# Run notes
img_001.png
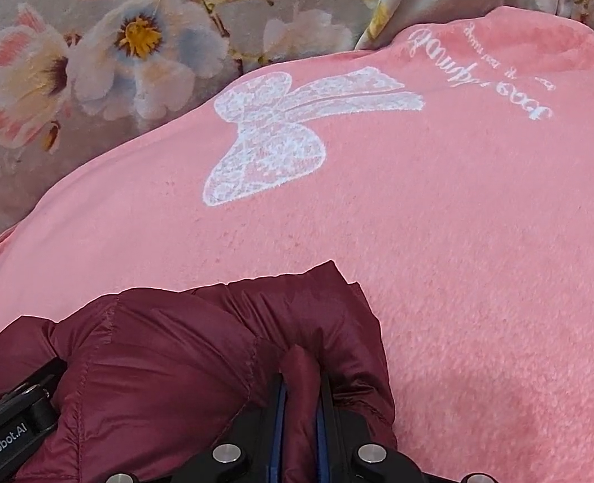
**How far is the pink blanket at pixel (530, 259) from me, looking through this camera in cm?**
13.6 cm.

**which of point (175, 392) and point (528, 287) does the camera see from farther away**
Point (528, 287).

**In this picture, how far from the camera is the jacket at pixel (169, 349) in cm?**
11.7 cm.

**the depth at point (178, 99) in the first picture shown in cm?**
45.9 cm.

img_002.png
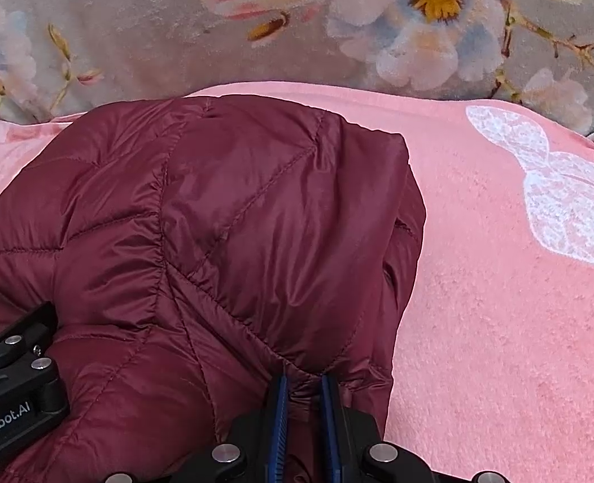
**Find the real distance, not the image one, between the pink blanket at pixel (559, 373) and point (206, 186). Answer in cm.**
17.4 cm.

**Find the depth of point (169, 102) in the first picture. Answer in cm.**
45.9 cm.

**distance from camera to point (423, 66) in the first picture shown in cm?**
37.8 cm.

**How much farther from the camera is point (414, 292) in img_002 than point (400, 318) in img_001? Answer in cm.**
3.1 cm.

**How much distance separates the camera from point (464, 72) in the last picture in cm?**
37.0 cm.

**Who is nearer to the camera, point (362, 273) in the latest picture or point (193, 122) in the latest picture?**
Point (362, 273) in the latest picture.

